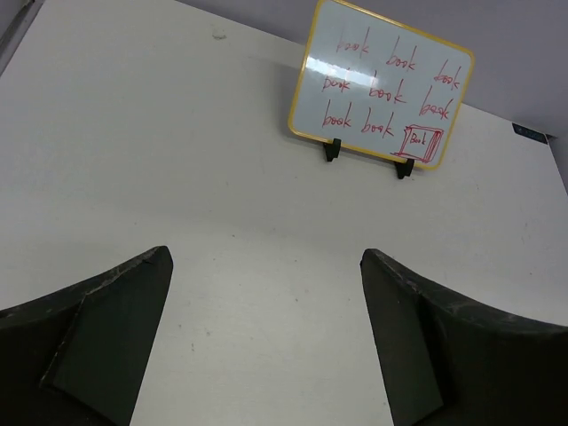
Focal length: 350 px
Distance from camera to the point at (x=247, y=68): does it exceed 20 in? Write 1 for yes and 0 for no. 1
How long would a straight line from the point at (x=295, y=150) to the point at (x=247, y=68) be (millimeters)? That's roughly 180 mm.
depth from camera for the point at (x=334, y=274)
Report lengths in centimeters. It's about 50.8 cm away.
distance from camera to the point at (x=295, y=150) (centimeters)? The camera is 57.8 cm from the point at (x=295, y=150).
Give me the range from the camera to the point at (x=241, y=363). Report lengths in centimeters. That's 41.7 cm.
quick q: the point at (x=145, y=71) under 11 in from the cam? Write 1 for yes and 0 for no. 0
